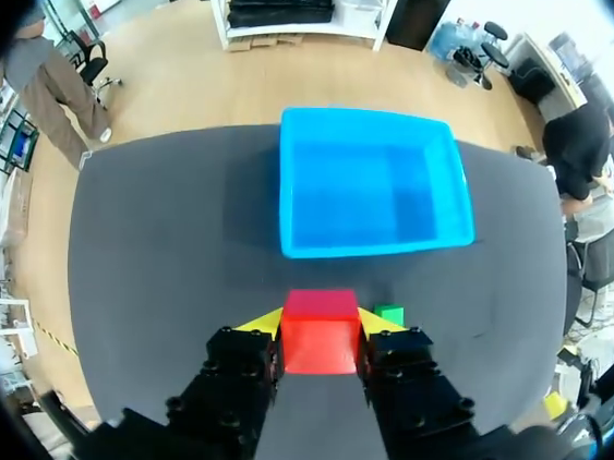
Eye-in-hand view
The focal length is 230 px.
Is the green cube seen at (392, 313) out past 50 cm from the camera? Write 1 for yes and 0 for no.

0

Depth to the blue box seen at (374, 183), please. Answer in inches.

I'd estimate 11.8 in.

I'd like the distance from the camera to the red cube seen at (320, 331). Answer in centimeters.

9.5 cm.

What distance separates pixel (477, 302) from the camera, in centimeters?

Roughly 28.1 cm.

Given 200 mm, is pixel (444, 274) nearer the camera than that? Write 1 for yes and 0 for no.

0

